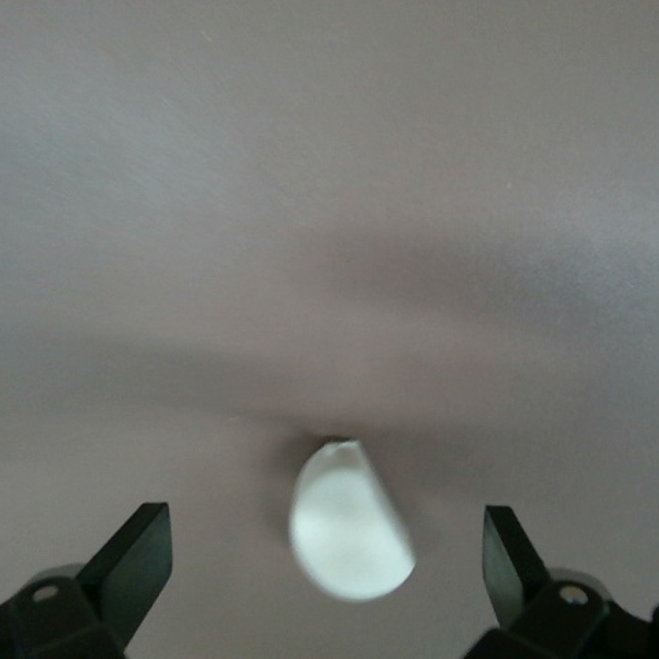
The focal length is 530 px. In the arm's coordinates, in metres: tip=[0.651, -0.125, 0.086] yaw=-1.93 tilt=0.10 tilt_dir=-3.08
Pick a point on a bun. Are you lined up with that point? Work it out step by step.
Bun: pixel (350, 522)
Where the gripper would land: (329, 442)
Offset right in the image ≈ 0.009 m
Offset up in the image ≈ -0.027 m
Image right, in the arm's axes = (cos(yaw), sin(yaw)) = (cos(-1.93), sin(-1.93)) = (-0.352, -0.936)
Image up, in the arm's axes = (-sin(yaw), cos(yaw)) = (0.936, -0.352)
Move = offset right * image right + offset up * image up = 0.009 * (-0.352, -0.936) + (-0.027) * (0.936, -0.352) = (-0.028, 0.001) m
New position = tip + move = (0.651, -0.125) + (-0.028, 0.001) = (0.623, -0.124) m
Length of the move = sqrt((-0.028)^2 + 0.001^2) = 0.028 m
Lined up (within 0.02 m)? 0.028 >= 0.02, so no
